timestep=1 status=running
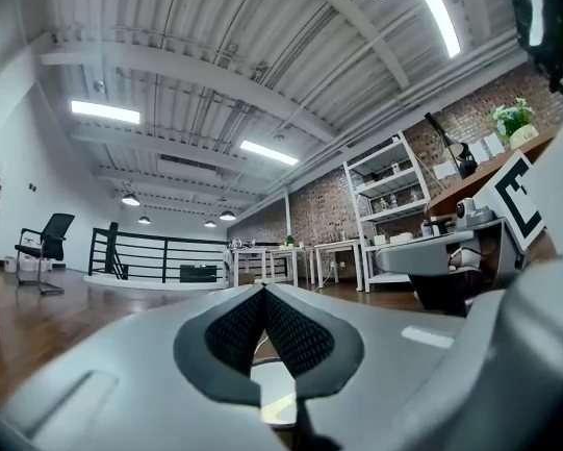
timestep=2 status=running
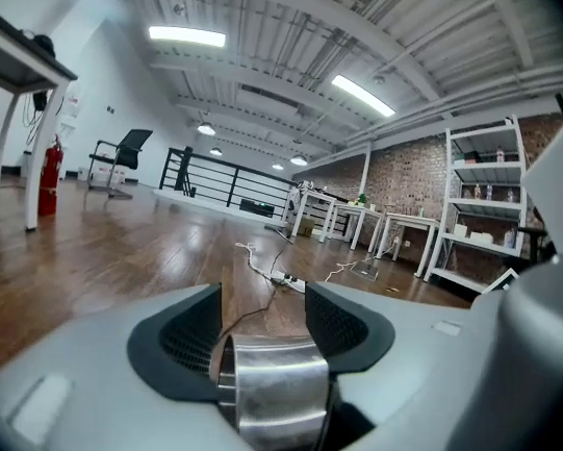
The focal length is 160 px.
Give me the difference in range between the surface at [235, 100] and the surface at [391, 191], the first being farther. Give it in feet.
by 1.8 feet
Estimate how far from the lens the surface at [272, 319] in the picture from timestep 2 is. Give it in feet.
Close to 1.7 feet.
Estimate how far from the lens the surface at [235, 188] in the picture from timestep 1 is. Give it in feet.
16.6 feet, roughly.
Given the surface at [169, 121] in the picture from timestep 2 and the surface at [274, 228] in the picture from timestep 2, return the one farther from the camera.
The surface at [169, 121] in the picture from timestep 2 lies farther out.
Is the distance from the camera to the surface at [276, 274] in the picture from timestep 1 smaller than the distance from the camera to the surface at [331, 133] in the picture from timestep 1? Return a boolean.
false
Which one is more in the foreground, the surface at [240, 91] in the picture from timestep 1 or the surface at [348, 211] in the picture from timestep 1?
The surface at [240, 91] in the picture from timestep 1 is closer to the camera.
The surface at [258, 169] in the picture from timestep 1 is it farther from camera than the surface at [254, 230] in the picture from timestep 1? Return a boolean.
false
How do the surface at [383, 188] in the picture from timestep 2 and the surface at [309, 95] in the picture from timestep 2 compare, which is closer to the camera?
the surface at [309, 95] in the picture from timestep 2
